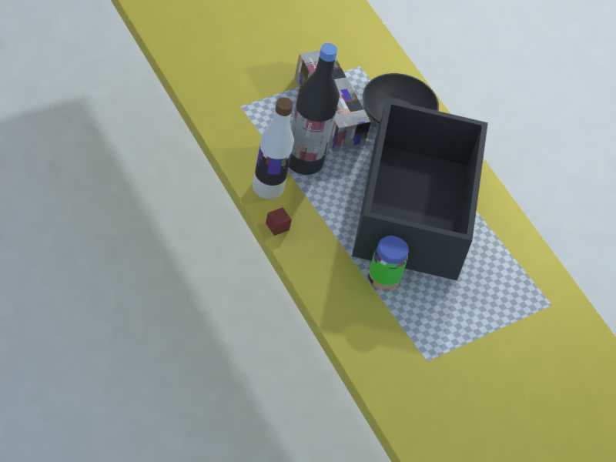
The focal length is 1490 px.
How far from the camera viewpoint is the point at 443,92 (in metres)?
3.926

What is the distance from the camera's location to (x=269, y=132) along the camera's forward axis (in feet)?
8.829

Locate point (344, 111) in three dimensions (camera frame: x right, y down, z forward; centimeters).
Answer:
(7.1, -23.2, 288.2)

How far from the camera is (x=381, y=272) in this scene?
8.756 ft

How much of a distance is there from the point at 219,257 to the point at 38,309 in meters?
0.440

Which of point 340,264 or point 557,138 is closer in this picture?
point 340,264

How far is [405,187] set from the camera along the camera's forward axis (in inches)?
113.11

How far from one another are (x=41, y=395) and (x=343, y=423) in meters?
0.653

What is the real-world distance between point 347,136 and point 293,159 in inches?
4.83

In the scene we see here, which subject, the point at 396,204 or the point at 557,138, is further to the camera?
the point at 557,138

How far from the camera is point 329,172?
2.871 meters

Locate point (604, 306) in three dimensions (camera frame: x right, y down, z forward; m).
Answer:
(0.707, 0.179, 3.553)

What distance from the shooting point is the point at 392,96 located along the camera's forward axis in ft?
9.908

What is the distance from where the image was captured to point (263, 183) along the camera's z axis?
9.109 ft

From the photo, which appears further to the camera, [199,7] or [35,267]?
[35,267]

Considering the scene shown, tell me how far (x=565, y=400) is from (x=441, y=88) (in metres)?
1.478

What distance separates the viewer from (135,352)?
3272 mm
